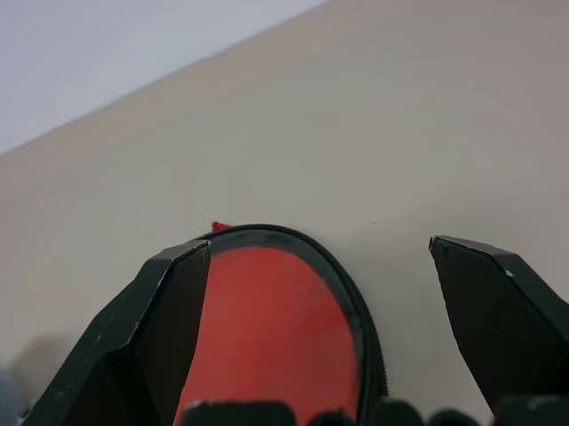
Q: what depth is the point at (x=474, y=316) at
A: 8.0 cm
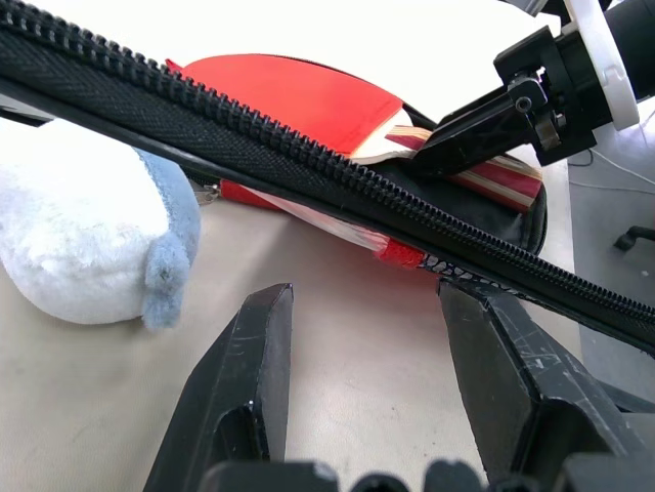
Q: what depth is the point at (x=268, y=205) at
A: 20.3 cm
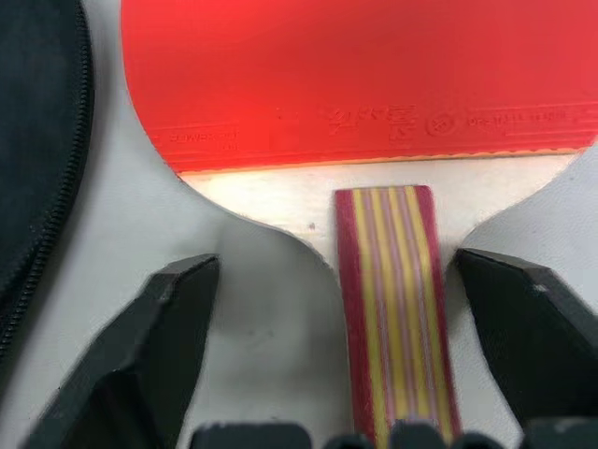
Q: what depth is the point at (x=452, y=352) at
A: 10.0 cm
